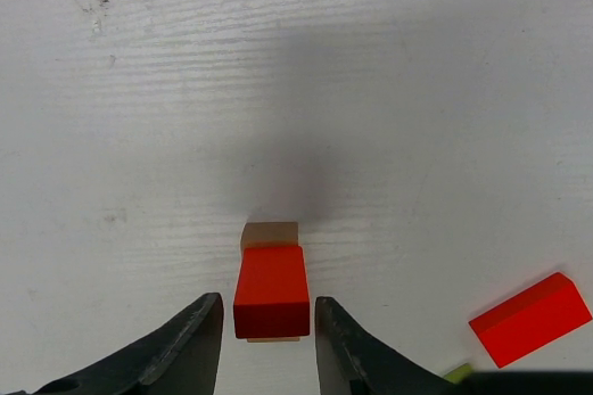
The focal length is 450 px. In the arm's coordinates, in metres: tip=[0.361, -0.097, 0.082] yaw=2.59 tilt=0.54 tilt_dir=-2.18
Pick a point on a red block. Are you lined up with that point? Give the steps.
Red block: pixel (548, 310)
Where the gripper would land: (268, 304)
Error right in the picture ≈ 0.132 m
Error up in the picture ≈ -0.029 m
Picture right, in the arm's axes = (cos(yaw), sin(yaw)) = (cos(2.59), sin(2.59)) = (-0.852, 0.524)
Picture up, in the arm's axes = (-sin(yaw), cos(yaw)) = (-0.524, -0.852)
Move = error right × picture right + error up × picture up = 0.132 × (-0.852, 0.524) + (-0.029) × (-0.524, -0.852) = (-0.097, 0.094) m
New position = tip + move = (0.361, -0.097) + (-0.097, 0.094) = (0.264, -0.003) m
Length of the move = √((-0.097)² + 0.094²) = 0.135 m
Lined up (within 0.02 m)? 0.135 ≥ 0.02, so no
